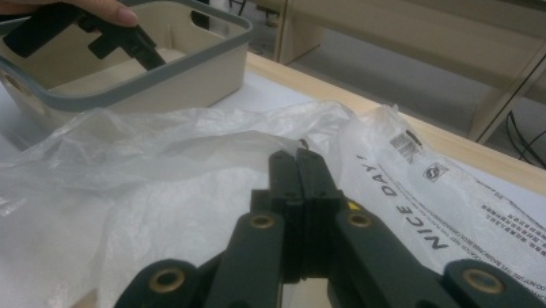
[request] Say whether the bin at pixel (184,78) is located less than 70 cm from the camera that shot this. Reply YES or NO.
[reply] YES
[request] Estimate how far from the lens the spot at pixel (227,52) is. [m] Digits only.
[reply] 0.369
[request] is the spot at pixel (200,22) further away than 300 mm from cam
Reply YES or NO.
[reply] YES
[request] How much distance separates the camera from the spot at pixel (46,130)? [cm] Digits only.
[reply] 32.0
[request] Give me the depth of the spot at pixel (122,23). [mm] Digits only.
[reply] 295
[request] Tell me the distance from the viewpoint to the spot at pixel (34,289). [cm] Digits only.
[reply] 21.5
